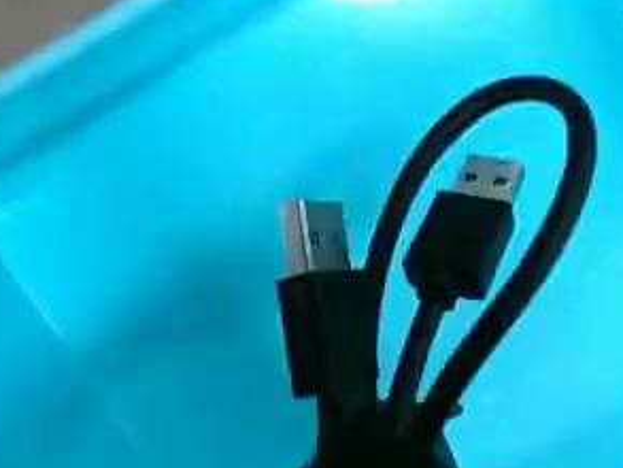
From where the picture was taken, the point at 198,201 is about 27.6 cm away.
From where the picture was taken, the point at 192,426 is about 29.6 cm away.
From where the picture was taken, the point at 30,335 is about 28.2 cm away.
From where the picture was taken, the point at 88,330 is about 29.0 cm away.
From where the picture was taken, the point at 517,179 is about 16.7 cm away.
